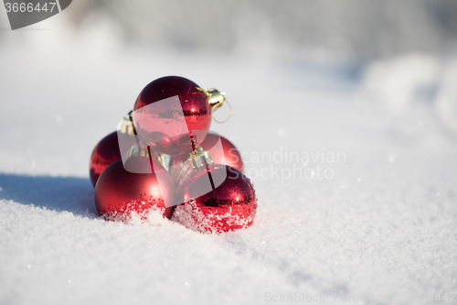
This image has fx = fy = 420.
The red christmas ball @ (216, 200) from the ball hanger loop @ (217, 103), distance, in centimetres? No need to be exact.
Close to 8 cm.
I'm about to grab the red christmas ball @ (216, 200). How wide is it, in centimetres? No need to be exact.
About 6 cm.
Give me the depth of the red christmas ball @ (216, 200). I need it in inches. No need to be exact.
Somewhere near 12 in.
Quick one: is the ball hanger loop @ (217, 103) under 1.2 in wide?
Yes
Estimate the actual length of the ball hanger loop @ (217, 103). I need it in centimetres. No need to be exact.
around 3 cm
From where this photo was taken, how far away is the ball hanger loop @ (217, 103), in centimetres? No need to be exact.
About 33 cm.
